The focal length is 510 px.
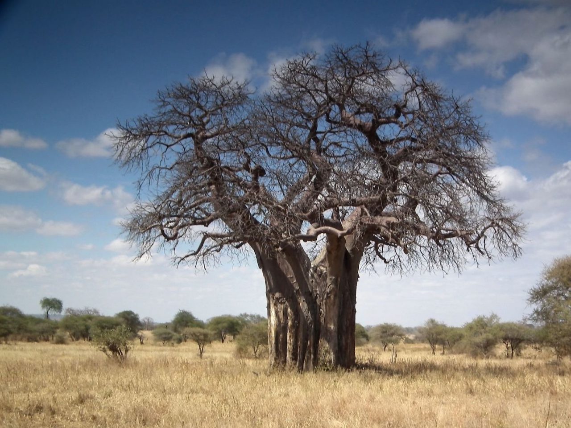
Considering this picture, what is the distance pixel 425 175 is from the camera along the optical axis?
1009 centimetres

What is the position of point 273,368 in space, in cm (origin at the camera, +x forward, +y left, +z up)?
(1069, 25, -321)

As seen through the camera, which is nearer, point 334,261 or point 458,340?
point 334,261

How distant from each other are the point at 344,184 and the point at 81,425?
19.8 feet

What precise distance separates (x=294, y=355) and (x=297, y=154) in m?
4.20

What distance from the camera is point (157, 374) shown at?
9.88 m

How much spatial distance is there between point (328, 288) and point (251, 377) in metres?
2.58

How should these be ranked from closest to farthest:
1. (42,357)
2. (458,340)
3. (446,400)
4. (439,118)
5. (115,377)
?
(446,400), (115,377), (439,118), (42,357), (458,340)

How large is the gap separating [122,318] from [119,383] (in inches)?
1176

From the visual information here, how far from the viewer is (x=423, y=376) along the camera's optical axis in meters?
10.0

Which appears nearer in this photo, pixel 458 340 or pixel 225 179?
pixel 225 179

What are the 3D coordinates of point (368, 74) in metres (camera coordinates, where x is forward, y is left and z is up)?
(11.23, -1.80, 3.04)

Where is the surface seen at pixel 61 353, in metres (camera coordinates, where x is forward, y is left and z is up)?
(19.47, 8.48, -5.29)

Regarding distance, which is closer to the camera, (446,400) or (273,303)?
(446,400)

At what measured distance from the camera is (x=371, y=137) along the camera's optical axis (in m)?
11.2

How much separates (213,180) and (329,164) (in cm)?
239

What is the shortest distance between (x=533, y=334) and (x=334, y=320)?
42.1 feet

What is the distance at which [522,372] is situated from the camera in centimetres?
1072

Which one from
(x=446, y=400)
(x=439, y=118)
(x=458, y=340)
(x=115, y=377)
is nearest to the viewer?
(x=446, y=400)

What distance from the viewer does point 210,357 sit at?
18.1m

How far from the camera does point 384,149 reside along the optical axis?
10.8 m

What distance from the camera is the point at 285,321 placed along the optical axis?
35.7 ft

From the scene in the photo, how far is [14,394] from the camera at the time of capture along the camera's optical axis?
754 cm
